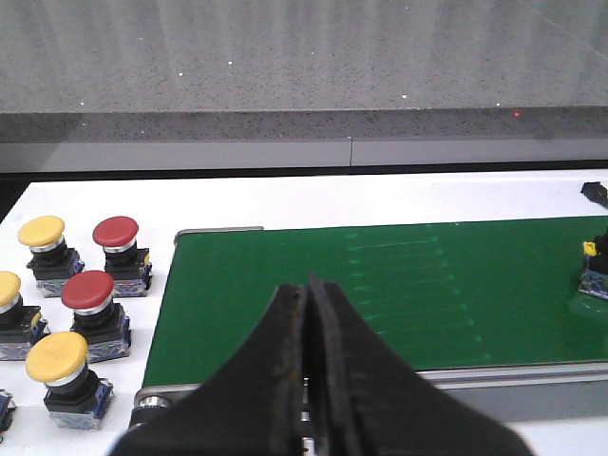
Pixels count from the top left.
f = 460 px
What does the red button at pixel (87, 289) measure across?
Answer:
3.6 cm
